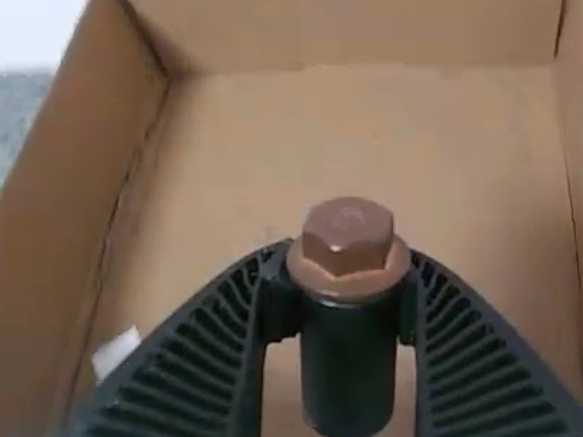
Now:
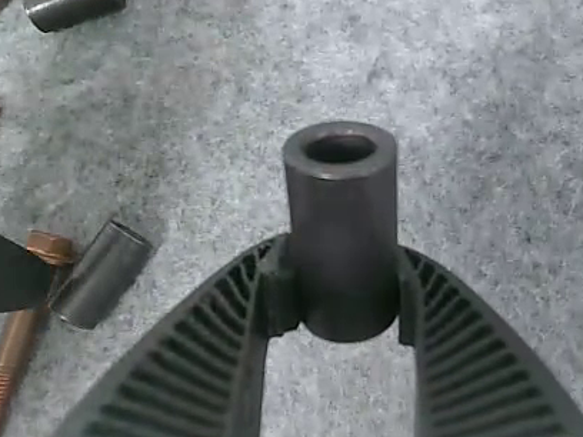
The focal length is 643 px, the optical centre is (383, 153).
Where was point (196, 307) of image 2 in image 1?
on the gripper
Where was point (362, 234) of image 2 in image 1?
moved
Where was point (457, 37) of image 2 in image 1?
out of view
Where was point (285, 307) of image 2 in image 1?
on the gripper
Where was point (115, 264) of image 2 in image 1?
out of view
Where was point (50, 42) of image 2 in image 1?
out of view
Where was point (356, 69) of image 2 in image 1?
out of view
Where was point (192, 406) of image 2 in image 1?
on the gripper
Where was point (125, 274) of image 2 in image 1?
out of view
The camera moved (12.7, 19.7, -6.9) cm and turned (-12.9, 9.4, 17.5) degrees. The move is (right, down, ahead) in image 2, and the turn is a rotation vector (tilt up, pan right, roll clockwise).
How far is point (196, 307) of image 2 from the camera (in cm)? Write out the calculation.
Same point in image 1: it moves with the camera, so can't triangulate
Estimated depth ≈ 10.3 cm
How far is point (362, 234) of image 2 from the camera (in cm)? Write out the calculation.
Same point in image 1: it moved, so can't triangulate
Estimated depth ≈ 11.0 cm
